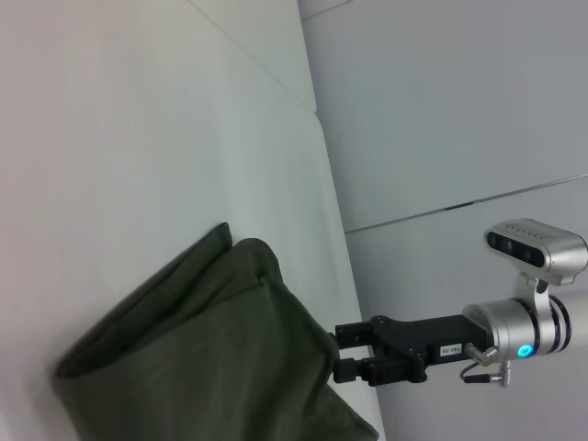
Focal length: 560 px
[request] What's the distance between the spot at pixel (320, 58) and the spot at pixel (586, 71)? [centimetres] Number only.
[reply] 41.2
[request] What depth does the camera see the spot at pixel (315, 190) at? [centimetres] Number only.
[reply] 81.7
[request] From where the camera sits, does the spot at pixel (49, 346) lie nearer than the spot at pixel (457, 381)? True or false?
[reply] True.
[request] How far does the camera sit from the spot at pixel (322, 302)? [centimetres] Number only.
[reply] 72.1
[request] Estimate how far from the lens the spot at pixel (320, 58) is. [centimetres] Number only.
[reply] 97.4
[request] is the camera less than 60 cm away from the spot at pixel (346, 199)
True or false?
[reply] False.
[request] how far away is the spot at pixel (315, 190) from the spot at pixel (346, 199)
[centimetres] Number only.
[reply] 13.4
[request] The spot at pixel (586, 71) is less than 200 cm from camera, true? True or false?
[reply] True.
